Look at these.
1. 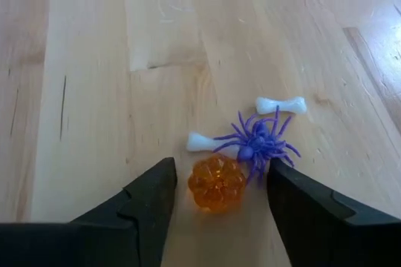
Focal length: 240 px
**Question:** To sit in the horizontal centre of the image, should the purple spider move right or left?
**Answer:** left

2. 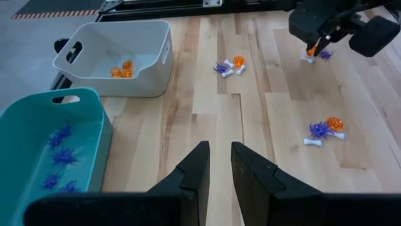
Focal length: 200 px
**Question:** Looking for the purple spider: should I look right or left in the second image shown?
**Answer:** right

